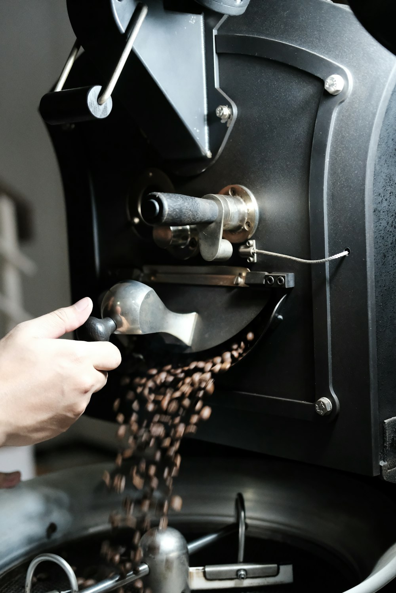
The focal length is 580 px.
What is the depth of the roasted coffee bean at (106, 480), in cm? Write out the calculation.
Edge pixels: (107, 470), (106, 487)
Actual size ~ 3.2 cm
Apparent size = sqrt((107 - 106)**2 + (487 - 470)**2) = 17 px
Distance from the camera = focal length * actual size / apparent size = 580 * 3.2 / 17 = 109.2 cm
